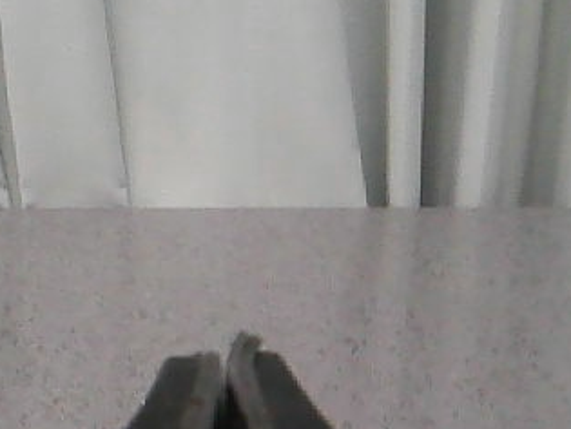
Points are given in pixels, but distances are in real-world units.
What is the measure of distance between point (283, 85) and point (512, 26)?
18.1 centimetres

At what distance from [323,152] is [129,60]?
17.1cm

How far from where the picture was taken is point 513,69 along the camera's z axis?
2.364 ft

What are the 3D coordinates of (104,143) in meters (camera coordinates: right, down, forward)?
(-0.145, -0.056, 0.700)

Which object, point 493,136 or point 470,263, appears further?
point 493,136

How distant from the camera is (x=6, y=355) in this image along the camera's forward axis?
0.474 meters

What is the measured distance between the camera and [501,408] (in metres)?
0.436

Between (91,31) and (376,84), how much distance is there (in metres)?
0.229

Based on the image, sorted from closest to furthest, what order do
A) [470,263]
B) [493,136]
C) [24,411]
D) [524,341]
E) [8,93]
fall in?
[24,411]
[524,341]
[470,263]
[8,93]
[493,136]

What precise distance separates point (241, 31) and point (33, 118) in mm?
177

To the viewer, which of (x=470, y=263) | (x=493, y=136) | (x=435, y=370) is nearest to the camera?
(x=435, y=370)

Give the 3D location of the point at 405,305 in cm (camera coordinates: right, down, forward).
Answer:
(7.2, 5.5, 54.9)

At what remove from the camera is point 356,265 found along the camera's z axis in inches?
24.03

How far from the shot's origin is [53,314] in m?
0.525

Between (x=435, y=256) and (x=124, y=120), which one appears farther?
(x=124, y=120)

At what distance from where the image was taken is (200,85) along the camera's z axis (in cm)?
69.8

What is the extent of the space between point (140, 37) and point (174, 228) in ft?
0.504

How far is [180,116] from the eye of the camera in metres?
0.707

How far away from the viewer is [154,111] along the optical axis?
706 mm

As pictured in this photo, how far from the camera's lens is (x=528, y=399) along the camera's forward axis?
44.7cm

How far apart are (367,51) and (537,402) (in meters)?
0.349

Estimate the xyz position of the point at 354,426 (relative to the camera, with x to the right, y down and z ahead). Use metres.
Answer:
(0.032, 0.098, 0.417)

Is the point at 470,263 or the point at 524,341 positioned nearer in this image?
the point at 524,341
